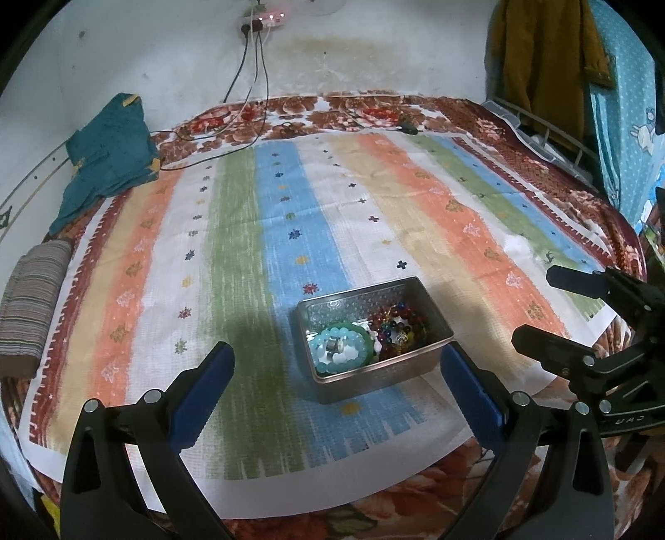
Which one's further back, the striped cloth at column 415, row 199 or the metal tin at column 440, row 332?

the striped cloth

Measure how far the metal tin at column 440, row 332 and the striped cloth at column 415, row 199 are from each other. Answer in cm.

34.0 cm

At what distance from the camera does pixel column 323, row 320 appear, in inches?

11.6 in

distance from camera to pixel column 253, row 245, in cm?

40.9 cm

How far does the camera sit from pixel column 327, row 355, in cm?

28.3 cm

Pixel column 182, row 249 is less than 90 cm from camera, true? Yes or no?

yes

